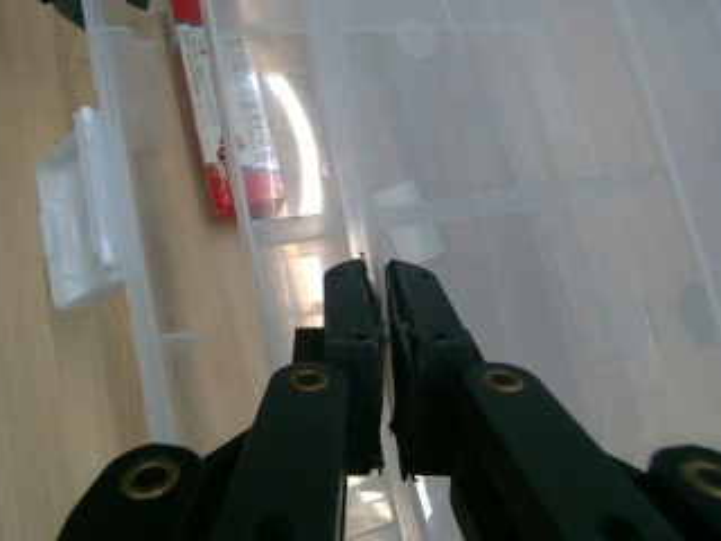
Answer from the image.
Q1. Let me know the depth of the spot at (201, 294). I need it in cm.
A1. 26.4 cm.

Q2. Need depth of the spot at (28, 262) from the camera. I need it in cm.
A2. Estimated at 24.0 cm.

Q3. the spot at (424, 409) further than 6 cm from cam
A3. Yes.

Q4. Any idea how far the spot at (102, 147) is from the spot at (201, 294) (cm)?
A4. About 10.8 cm, straight-line.

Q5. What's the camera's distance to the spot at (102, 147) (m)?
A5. I'd estimate 0.174 m.

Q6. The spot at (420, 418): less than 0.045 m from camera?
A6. No.

